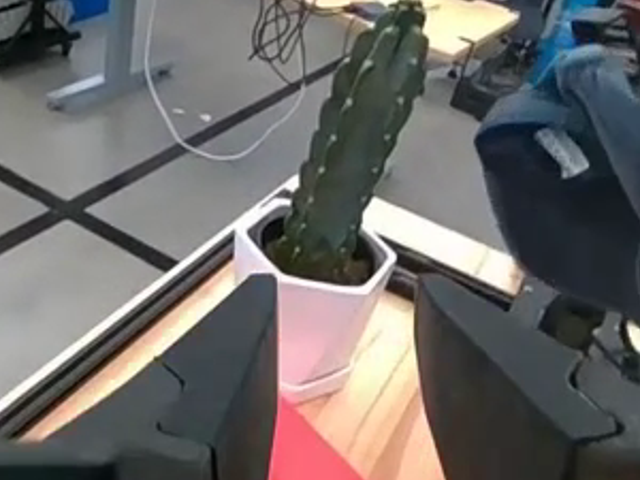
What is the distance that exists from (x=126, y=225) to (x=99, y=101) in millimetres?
1003

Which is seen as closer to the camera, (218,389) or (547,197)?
(218,389)

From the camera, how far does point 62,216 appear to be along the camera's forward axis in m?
2.375

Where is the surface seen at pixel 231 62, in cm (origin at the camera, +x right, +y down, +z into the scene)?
(-51.3, -102.1, 389.6)

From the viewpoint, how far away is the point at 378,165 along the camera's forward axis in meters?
0.551

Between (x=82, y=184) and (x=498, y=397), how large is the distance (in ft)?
8.750

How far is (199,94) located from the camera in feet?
11.350

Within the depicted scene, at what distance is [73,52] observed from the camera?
353.2 cm

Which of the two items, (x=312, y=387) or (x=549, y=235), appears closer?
(x=549, y=235)

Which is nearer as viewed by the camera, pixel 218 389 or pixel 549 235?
pixel 218 389

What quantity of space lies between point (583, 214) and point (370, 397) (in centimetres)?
37.0

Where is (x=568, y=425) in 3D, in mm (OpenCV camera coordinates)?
(22, 17, 65)

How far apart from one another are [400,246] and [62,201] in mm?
1863

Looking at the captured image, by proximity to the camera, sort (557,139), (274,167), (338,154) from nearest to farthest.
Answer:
(557,139) < (338,154) < (274,167)

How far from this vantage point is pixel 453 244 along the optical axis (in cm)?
94.3

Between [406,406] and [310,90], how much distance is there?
329.8 cm

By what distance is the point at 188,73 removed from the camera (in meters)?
3.658

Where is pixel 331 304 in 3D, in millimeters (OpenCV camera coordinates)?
(9, 53, 585)

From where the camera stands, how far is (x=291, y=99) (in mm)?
3651

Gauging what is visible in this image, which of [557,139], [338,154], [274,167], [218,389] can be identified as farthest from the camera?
[274,167]

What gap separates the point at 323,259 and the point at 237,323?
52.1 centimetres

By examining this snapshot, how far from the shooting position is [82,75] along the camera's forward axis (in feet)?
10.982

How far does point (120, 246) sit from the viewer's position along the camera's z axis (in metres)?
2.314
